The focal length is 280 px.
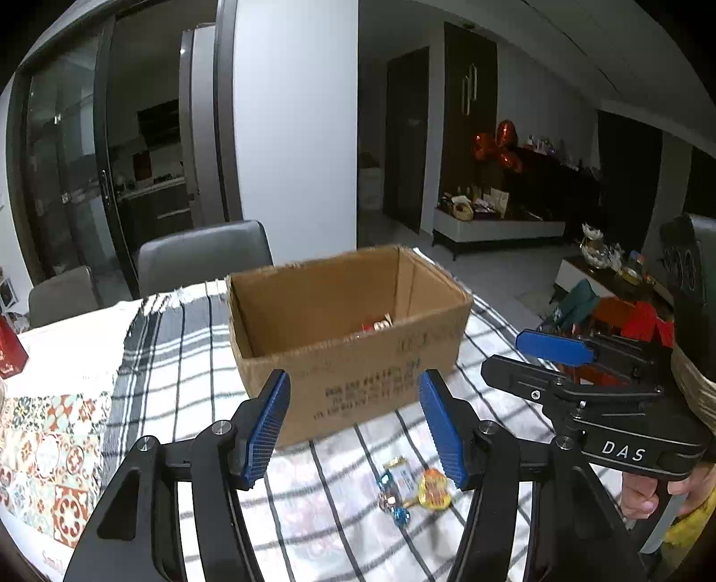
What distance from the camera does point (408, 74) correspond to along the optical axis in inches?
84.83

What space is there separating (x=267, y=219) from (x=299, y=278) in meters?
1.096

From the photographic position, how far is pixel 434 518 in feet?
0.681

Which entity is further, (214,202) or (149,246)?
(214,202)

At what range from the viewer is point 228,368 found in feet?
1.239

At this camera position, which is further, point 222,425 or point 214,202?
point 214,202

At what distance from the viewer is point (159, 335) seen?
16.88 inches

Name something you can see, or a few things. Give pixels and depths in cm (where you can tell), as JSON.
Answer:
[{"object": "patterned cloth", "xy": [53, 448]}, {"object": "open cardboard box", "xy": [348, 340], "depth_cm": 21.4}]

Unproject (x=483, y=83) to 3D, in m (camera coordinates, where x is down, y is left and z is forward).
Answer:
(-2.066, -1.203, 1.737)

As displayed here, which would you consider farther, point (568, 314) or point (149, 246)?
point (149, 246)

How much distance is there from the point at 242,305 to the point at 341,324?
146mm

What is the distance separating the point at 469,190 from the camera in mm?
2350

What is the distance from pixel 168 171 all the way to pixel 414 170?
2964 mm

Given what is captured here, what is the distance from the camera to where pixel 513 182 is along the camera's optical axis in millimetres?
2346

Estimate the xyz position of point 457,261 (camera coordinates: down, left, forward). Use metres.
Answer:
(-0.384, -0.926, 2.334)

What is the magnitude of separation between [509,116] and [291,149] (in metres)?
2.457

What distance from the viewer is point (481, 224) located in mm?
2194

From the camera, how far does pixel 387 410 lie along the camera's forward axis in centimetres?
31.1
